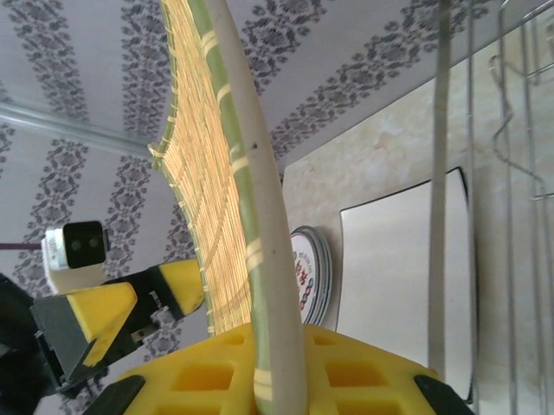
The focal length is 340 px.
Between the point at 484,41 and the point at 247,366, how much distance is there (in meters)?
0.425

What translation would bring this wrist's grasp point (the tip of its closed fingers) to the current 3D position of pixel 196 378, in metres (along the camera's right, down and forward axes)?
(-0.017, -0.001, -0.023)

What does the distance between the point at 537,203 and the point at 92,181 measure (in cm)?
76.1

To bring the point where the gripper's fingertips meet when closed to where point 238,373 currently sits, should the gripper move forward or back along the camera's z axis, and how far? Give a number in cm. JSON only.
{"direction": "back", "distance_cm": 2.9}

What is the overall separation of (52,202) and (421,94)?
70.9 centimetres

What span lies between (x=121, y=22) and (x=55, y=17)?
87 mm

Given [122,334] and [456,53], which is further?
[456,53]

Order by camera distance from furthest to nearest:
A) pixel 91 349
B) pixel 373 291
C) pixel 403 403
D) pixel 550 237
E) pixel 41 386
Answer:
pixel 373 291 > pixel 41 386 > pixel 550 237 > pixel 91 349 > pixel 403 403

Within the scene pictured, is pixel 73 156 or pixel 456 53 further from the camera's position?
pixel 73 156

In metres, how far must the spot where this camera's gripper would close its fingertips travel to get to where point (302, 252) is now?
0.502

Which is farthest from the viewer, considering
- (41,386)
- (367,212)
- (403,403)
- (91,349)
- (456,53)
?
(367,212)

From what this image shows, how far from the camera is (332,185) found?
1.993 feet

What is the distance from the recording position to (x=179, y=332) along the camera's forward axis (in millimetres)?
754

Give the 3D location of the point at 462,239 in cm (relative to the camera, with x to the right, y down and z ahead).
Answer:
(18.9, 2.9, 34.4)

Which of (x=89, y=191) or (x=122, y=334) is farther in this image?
(x=89, y=191)

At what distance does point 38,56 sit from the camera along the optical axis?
0.505m

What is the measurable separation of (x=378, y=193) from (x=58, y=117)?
651 mm

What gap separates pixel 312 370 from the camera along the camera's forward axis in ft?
0.216

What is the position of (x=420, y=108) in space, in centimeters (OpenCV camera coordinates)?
(18.6, -13.4, 44.0)

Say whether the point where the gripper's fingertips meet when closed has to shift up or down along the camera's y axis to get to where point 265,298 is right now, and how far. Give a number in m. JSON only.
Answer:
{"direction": "up", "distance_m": 0.020}

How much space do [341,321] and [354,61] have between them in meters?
0.359

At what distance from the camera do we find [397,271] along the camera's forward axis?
41.9 cm

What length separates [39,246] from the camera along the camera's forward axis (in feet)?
2.194

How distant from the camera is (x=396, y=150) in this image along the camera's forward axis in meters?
0.467

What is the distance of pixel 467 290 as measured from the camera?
32.7 centimetres

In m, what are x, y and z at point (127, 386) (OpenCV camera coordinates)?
(-0.027, 0.031, 0.061)

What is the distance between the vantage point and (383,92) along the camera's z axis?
1.570 feet
